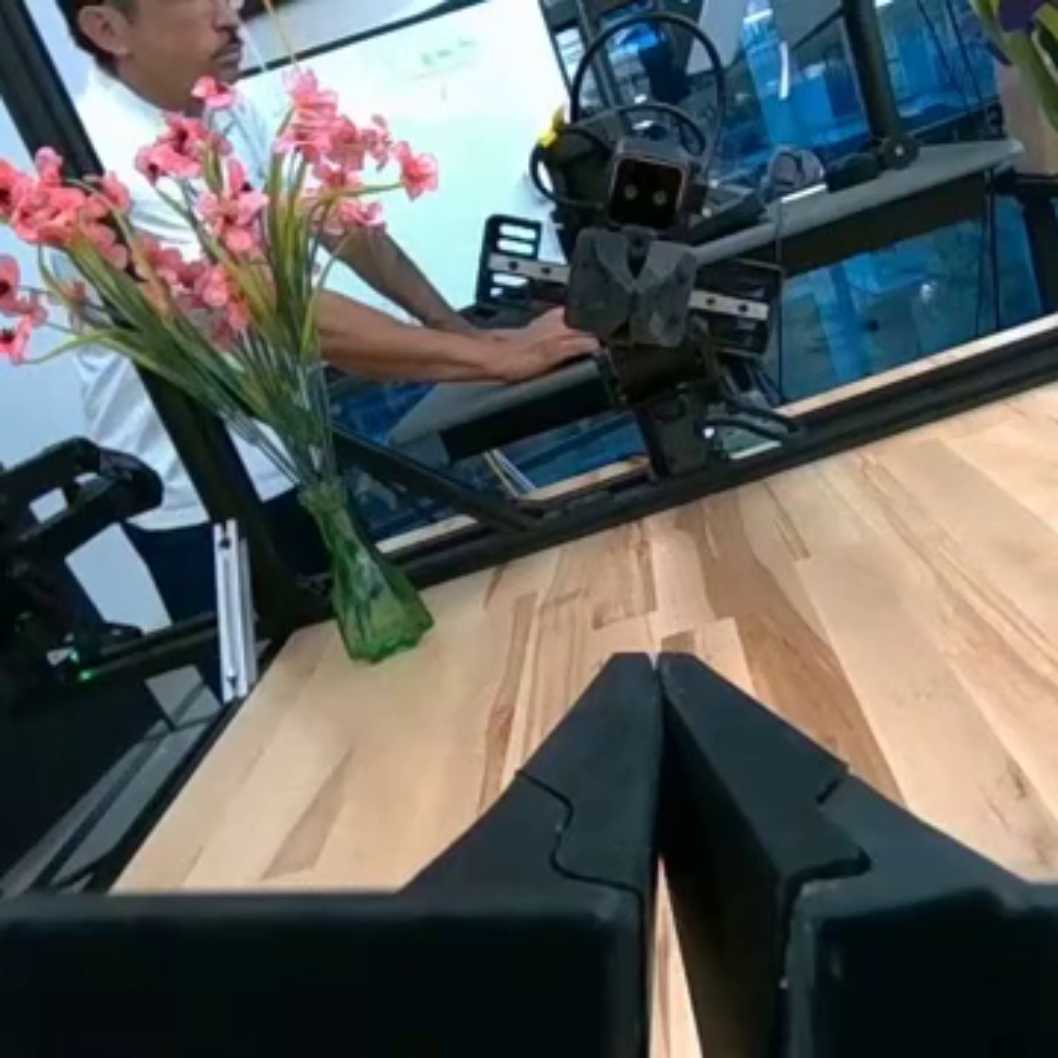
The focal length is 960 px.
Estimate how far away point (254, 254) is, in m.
0.575
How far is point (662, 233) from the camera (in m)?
0.598
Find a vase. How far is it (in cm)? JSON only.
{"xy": [383, 615], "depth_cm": 67.2}
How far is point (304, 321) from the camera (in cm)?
60.6
